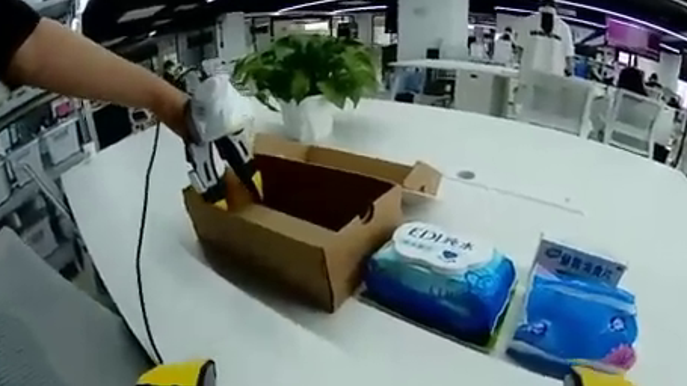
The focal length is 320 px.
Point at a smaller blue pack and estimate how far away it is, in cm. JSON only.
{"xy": [441, 279], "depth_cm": 29.7}
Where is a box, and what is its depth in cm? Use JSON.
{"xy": [331, 208], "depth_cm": 46.6}
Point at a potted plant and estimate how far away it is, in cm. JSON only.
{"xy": [307, 73], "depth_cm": 69.8}
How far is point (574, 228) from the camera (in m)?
0.469
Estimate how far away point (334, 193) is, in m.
0.453
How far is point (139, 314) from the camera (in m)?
0.305
